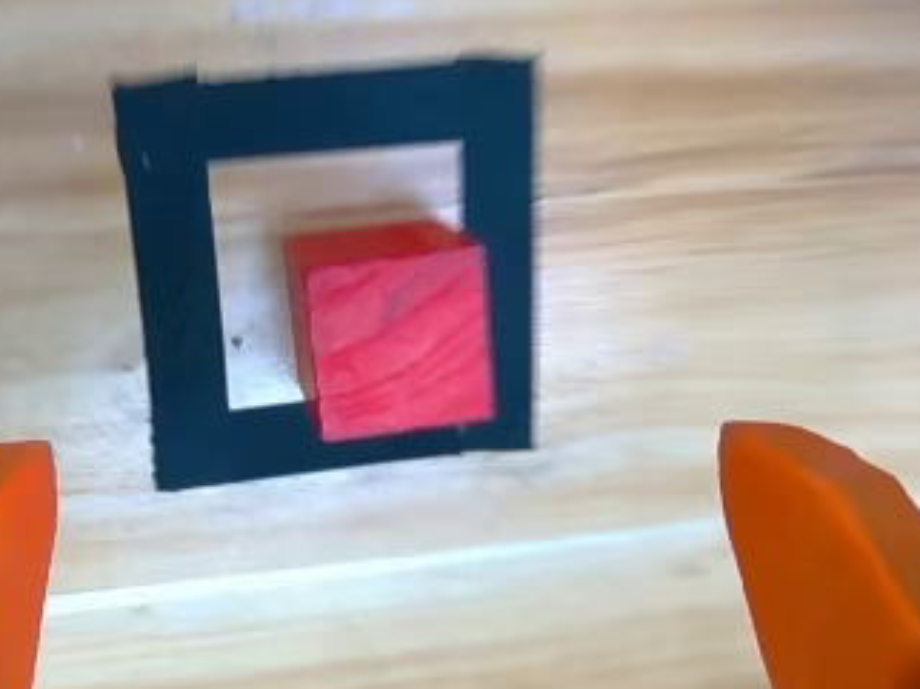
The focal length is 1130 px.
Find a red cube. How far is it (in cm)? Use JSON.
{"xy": [390, 301], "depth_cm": 24.5}
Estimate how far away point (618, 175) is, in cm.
28.6
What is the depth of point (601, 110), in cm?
28.0
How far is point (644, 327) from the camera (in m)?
0.30
